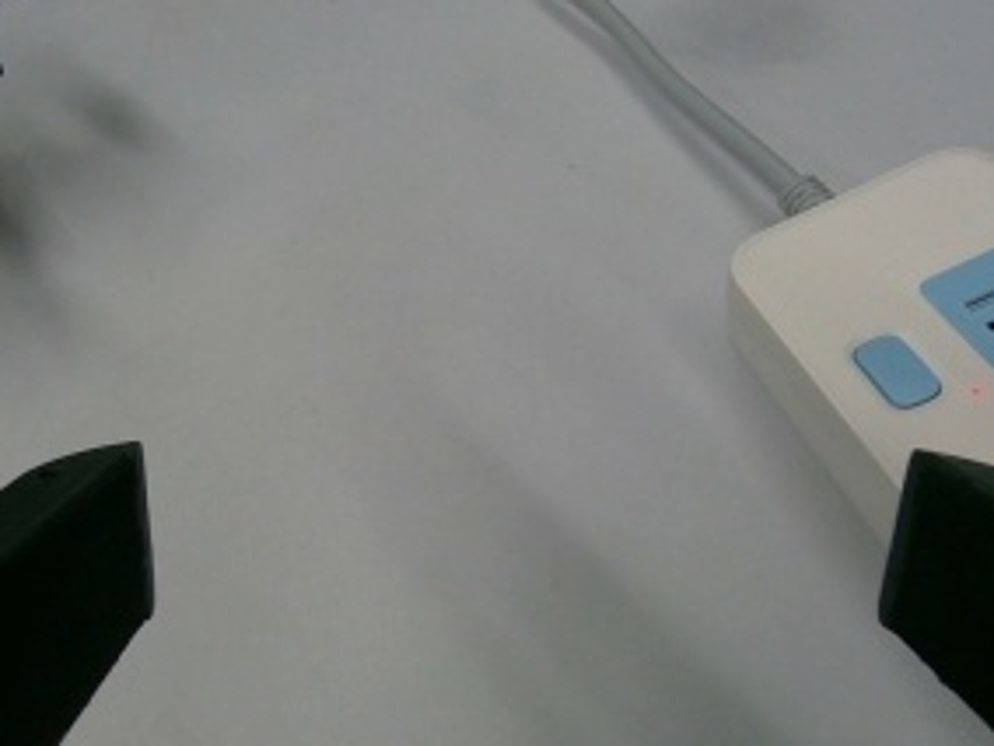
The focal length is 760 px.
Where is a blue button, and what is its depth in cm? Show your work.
Pixel: (897, 369)
Edges: (864, 339), (926, 401)
Size in pixels = √((926 − 864)² + (401 − 339)²) = 88 px
Physical size ≈ 1.8 cm
Distance = focal length × physical size / size in pixels = 760 × 1.8 / 88 = 15.5 cm
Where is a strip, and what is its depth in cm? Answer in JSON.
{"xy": [992, 341], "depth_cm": 16.0}
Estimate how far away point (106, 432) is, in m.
0.27
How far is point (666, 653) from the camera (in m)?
0.18
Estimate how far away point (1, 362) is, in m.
0.31
